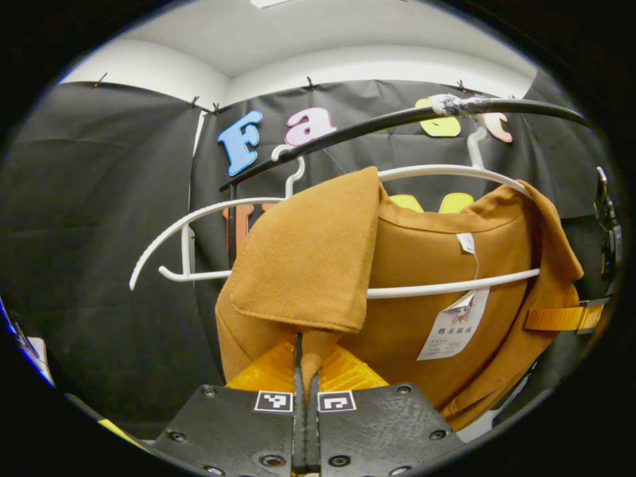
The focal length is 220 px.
Is the brown collared garment at <415, 265> further away from the camera than the black rail at <387, 120>? (Y/N)
Answer: N.
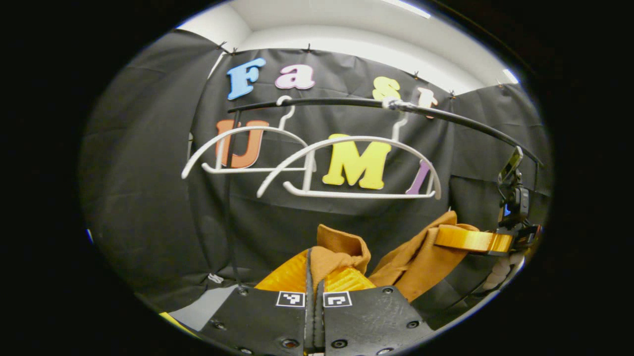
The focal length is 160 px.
Is the rail at <347, 102> further away from the camera than the point at <288, 85>? (Y/N)
Answer: N.
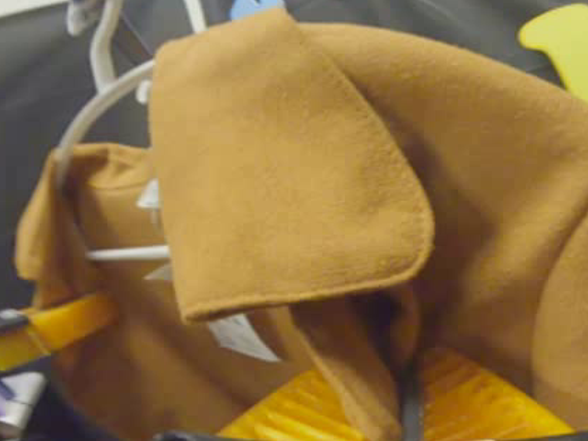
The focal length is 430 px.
Is the point at <320, 2> further away from the camera than the point at <544, 24>? (Y/N)
Answer: Y.
